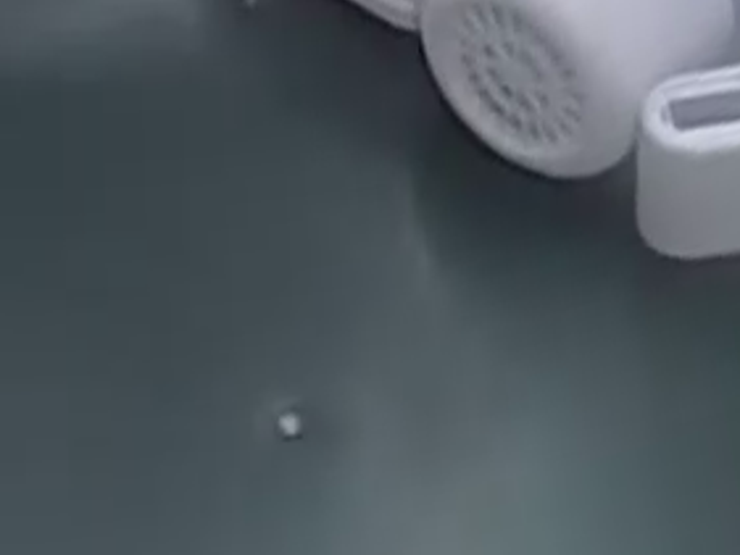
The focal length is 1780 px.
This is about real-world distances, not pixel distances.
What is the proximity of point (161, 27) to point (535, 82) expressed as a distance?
0.319 feet

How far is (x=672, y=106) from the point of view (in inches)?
14.35

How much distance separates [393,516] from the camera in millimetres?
358

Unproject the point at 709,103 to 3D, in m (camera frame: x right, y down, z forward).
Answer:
(0.071, -0.036, 0.366)

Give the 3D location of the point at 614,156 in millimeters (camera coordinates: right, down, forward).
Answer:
(53, -26, 386)

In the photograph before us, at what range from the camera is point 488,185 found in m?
0.398

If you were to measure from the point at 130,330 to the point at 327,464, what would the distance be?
0.186ft

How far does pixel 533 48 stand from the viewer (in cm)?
37.4

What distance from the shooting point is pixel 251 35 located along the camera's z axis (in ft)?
1.362

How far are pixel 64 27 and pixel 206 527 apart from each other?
0.447 feet

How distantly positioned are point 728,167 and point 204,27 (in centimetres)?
13.0

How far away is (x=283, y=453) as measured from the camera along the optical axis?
0.363m

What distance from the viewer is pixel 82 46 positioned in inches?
16.68

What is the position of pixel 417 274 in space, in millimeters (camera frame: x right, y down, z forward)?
(10, -1, 386)

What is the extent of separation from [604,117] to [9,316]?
14.0 cm

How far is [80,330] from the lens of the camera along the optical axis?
1.295 feet

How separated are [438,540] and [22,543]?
0.287 ft

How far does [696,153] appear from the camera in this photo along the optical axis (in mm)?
362
